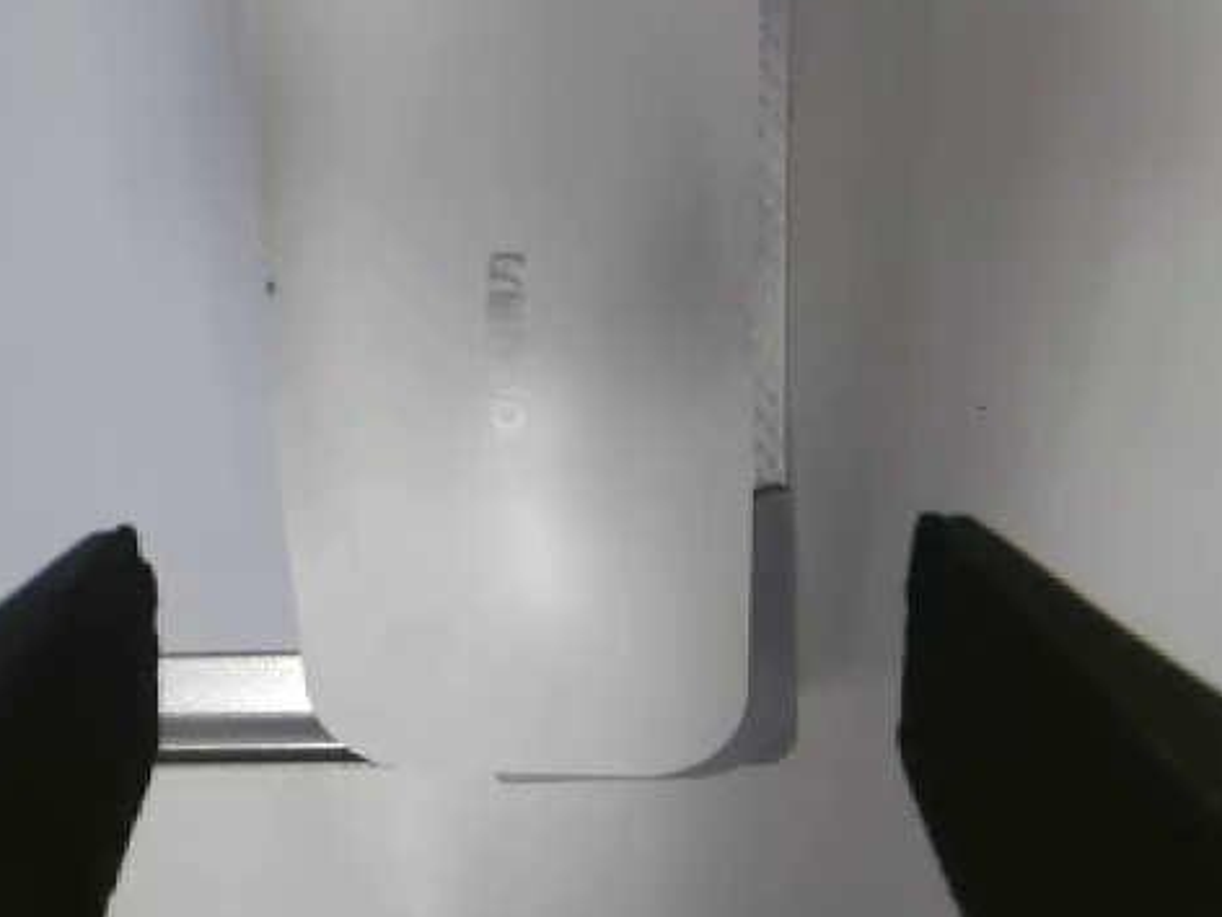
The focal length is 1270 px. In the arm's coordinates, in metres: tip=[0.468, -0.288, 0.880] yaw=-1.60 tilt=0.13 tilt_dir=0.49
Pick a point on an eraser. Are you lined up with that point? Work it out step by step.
Eraser: pixel (508, 257)
Going straight down, the gripper lands at: (541, 419)
Error right in the image ≈ -0.005 m
Error up in the image ≈ 0.020 m
Image right, in the arm's axes = (cos(yaw), sin(yaw)) = (cos(-1.60), sin(-1.60)) = (-0.029, -1.000)
Image up, in the arm's axes = (-sin(yaw), cos(yaw)) = (1.000, -0.029)
Move = error right × image right + error up × image up = -0.005 × (-0.029, -1.000) + 0.020 × (1.000, -0.029) = (0.020, 0.004) m
Goal = tip + move = (0.468, -0.288) + (0.020, 0.004) = (0.488, -0.284) m
Length of the move = √(0.020² + 0.004²) = 0.02040 m
Lined up (within 0.02 m)? 0.02040 ≥ 0.02, so no
